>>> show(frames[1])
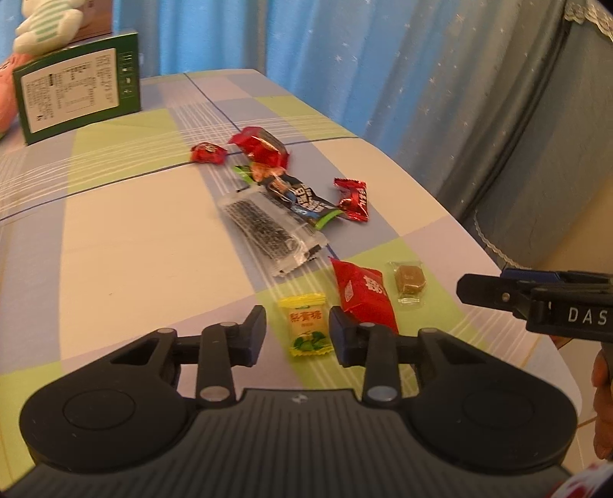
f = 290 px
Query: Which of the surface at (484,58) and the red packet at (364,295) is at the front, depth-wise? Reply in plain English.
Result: I'd say the red packet at (364,295).
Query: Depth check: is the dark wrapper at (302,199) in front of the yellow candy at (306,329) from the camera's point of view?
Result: No
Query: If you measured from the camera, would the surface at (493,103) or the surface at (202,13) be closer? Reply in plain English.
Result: Going with the surface at (202,13).
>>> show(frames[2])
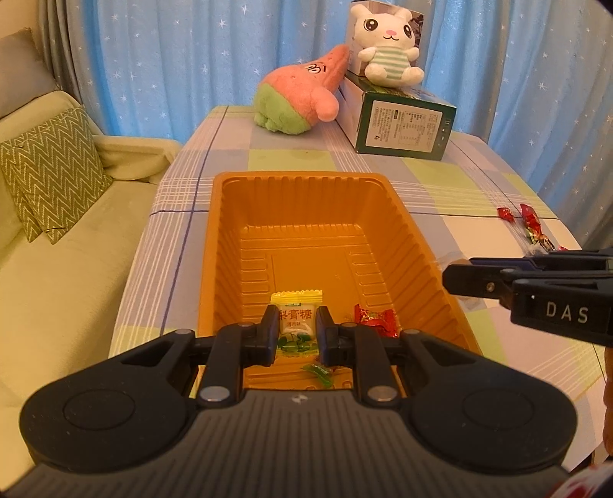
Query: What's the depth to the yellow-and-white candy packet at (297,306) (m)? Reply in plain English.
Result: About 0.154m from the camera.
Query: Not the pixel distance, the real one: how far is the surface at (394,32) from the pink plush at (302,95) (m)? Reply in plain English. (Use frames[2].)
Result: They're about 0.221m apart.
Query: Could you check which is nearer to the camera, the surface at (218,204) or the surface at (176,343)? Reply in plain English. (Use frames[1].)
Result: Going with the surface at (176,343).
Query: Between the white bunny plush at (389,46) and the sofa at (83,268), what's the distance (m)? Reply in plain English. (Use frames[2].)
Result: Approximately 0.953m.
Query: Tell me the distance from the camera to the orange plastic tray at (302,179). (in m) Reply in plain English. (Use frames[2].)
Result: Looks like 0.336m.
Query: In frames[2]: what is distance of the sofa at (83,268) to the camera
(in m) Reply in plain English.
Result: Somewhere near 0.673m.
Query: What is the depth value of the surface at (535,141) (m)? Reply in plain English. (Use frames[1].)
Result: About 0.720m from the camera.
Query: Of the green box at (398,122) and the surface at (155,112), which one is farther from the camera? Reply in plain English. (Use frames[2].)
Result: The surface at (155,112), it's more distant.
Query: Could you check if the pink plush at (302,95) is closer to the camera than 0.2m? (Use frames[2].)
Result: No
